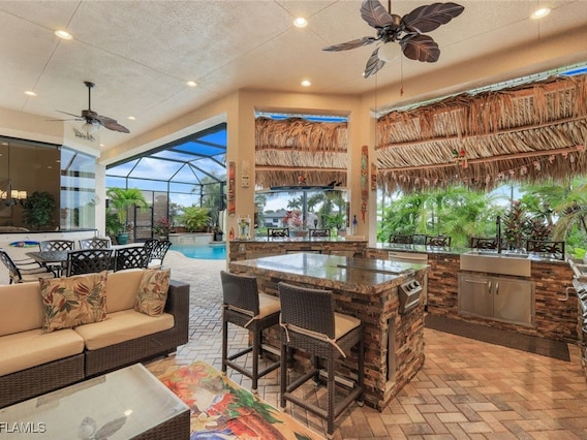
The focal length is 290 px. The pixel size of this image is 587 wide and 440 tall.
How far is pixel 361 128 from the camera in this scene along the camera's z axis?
554cm

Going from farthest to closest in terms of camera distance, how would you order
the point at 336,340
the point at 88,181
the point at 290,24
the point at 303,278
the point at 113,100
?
the point at 88,181
the point at 113,100
the point at 290,24
the point at 303,278
the point at 336,340

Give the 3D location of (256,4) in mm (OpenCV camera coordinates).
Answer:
(-388, -2323, 3167)

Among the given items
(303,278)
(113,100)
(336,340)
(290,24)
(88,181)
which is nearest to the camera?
(336,340)

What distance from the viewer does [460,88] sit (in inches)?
178

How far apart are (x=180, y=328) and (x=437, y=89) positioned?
16.4 feet

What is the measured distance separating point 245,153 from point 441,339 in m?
4.19

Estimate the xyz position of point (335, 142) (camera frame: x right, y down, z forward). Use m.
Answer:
(0.83, -1.53, 5.70)

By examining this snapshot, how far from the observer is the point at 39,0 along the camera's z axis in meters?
3.22

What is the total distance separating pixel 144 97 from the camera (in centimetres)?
591

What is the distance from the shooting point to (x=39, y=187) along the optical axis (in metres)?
7.46

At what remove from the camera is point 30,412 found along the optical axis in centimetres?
164

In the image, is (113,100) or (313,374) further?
(113,100)

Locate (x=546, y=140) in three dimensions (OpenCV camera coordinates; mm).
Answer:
(3571, -1116, 3978)

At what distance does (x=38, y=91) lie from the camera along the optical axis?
5.70 m

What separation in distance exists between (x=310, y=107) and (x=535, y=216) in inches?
167

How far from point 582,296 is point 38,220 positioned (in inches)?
388

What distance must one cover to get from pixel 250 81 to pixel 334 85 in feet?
4.79

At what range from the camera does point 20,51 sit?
425cm

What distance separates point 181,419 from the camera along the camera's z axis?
59.8 inches

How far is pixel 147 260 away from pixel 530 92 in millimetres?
6385

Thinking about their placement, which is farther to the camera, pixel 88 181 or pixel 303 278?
pixel 88 181

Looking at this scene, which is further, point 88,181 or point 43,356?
point 88,181
